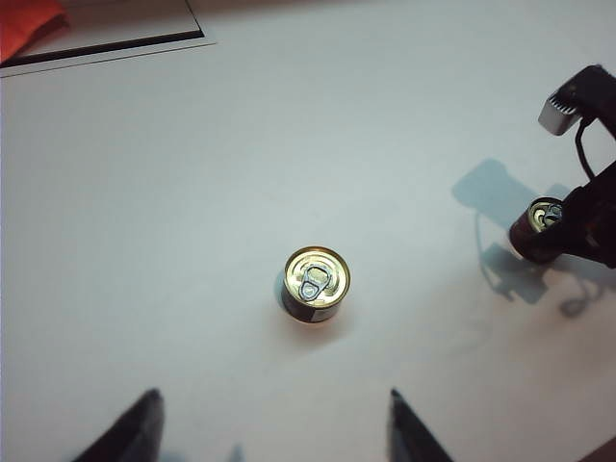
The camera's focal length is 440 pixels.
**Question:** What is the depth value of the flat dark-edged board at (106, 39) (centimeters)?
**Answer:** 50.6 centimeters

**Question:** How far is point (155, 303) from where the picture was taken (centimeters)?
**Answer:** 35.4 centimeters

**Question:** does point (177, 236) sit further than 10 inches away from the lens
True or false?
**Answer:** True

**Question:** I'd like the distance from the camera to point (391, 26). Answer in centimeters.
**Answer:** 60.2 centimeters

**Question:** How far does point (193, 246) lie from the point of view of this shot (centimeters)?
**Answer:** 38.5 centimeters

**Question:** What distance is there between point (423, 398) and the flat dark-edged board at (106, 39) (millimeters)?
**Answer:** 507 millimeters

